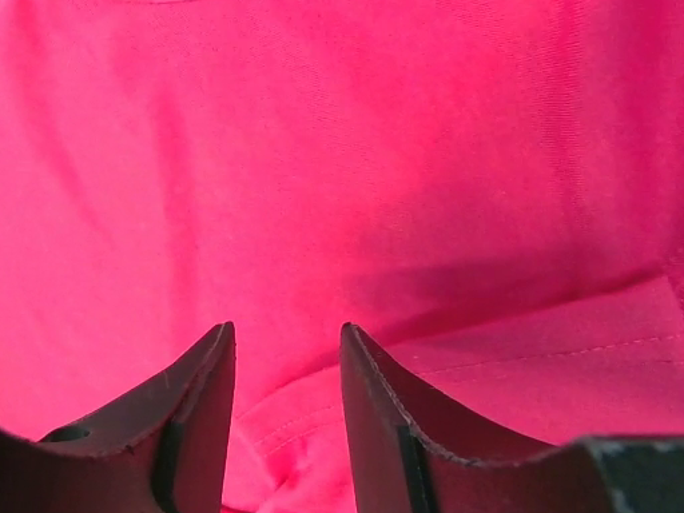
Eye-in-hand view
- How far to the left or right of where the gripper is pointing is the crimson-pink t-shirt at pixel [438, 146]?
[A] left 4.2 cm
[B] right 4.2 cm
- [B] right 4.2 cm
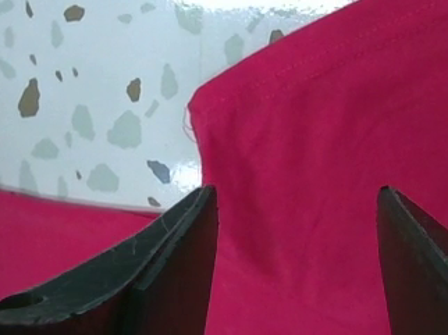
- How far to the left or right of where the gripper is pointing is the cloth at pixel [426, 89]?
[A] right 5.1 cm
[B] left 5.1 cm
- [A] right 5.1 cm
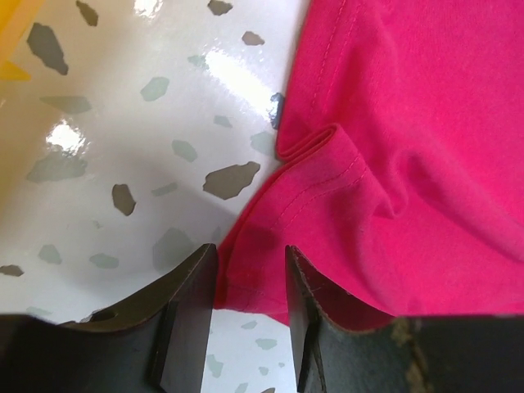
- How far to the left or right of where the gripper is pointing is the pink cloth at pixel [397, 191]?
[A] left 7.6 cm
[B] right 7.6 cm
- [B] right 7.6 cm
